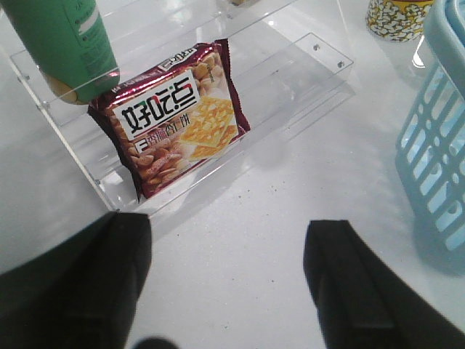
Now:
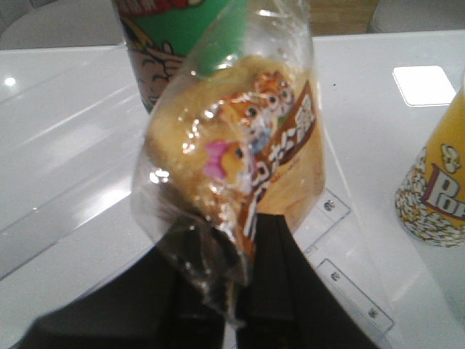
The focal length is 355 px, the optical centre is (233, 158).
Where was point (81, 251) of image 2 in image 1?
[137, 41]
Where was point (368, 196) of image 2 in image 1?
[345, 15]
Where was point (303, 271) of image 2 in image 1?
on the gripper
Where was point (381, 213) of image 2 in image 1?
[354, 24]
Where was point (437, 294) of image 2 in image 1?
[388, 65]
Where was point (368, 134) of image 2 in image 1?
out of view
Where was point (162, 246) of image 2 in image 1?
on the gripper
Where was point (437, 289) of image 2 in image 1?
[388, 62]
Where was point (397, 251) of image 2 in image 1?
[363, 44]
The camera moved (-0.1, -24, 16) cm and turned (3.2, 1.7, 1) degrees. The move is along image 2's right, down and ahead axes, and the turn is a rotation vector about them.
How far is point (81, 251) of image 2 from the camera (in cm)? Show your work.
Match in image 1: (137, 41)
Lens distortion: small
Without the rotation = (137, 41) rotated by (-3.2, -1.7, -1) degrees = (125, 63)
Shift in y = 63 - 251 = -188 px
Pixels from centre = 63 - 158 = -95 px
Depth = (focal length × move down - pixels from centre × move ahead) / shift = (355 × (-24) - (-95) × 16) / (-188) = (-8520 - (-1520)) / (-188) = -7000 / (-188) = 37.2 cm
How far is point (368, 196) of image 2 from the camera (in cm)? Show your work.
Match in image 1: (345, 15)
Lens distortion: small
Without the rotation = (345, 15) rotated by (-3.2, -1.7, -1) degrees = (329, 37)
Shift in y = 37 - 196 = -159 px
Pixels from centre = 37 - 158 = -121 px
Depth = (focal length × move down - pixels from centre × move ahead) / shift = (355 × (-24) - (-121) × 16) / (-159) = (-8520 - (-1936)) / (-159) = -6584 / (-159) = 41.4 cm
